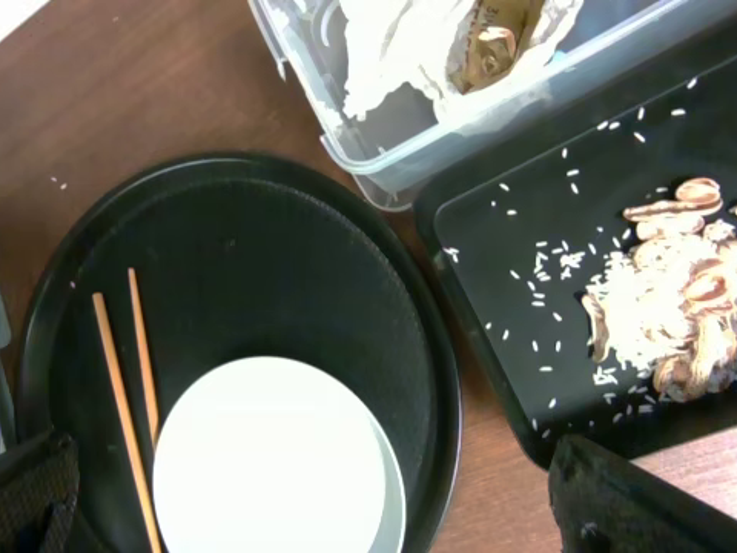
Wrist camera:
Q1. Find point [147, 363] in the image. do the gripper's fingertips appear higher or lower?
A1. lower

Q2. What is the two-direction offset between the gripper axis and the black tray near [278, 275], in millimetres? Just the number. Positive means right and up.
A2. -25, -82

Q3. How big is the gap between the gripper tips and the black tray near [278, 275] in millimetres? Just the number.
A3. 277

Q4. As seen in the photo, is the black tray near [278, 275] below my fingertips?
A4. no

